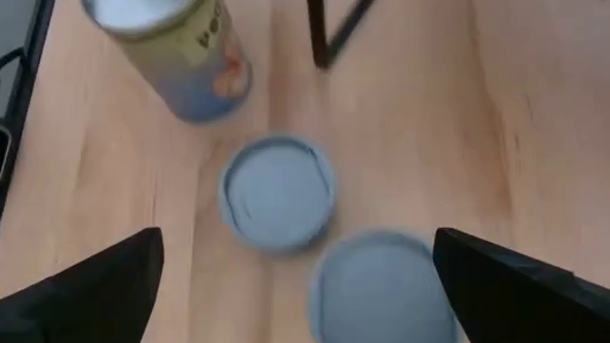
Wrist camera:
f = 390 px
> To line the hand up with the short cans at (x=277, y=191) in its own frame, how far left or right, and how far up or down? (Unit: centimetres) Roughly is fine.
Left 1 centimeter, then down 3 centimeters.
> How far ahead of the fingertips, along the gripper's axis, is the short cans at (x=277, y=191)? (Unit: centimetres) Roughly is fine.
10 centimeters.
